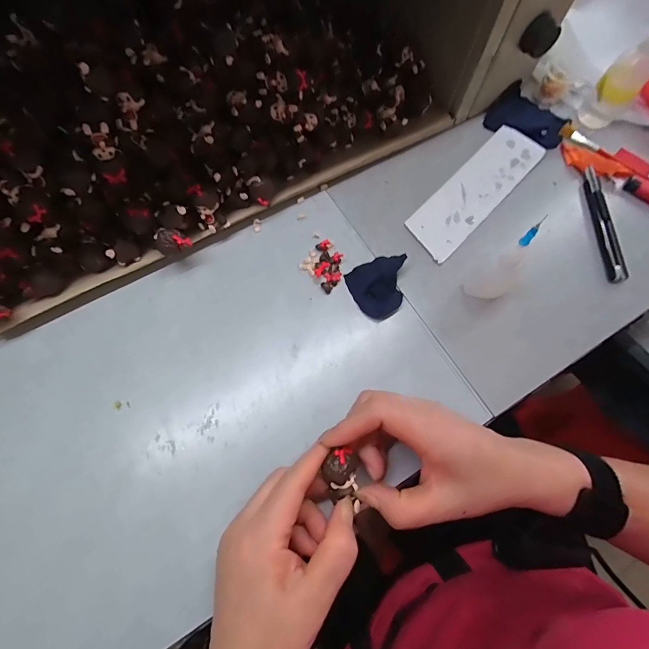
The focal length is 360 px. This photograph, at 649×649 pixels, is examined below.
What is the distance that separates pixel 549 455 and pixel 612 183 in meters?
0.323

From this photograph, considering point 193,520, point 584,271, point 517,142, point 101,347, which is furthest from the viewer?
point 517,142

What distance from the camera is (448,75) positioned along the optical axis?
373mm

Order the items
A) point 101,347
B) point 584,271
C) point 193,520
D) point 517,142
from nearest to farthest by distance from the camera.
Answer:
point 193,520
point 101,347
point 584,271
point 517,142

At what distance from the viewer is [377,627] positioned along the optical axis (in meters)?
0.351

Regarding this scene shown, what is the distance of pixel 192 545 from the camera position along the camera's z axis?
0.257 m

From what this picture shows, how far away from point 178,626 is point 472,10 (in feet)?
1.781

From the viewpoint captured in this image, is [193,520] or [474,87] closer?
[193,520]

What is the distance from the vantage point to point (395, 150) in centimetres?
38.5

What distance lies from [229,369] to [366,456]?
0.432 feet

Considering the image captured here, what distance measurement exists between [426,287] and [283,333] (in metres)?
0.138

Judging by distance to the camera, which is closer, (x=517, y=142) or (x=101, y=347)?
(x=101, y=347)

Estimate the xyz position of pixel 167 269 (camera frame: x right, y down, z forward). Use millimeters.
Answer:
(-144, -50, 331)

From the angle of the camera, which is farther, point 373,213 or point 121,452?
point 373,213

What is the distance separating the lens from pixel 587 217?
370mm

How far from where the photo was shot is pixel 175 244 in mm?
299

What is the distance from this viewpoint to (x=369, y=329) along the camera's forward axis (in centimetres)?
31.9

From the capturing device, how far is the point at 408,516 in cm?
22.2

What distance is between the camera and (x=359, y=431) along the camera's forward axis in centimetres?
22.9

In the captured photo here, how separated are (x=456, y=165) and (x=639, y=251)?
0.197 meters

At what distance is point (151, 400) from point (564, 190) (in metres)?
0.455

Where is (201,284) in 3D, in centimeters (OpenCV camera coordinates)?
(-11.2, -3.7, 32.9)

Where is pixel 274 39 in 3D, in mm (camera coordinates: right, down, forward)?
(-42, -237, 298)
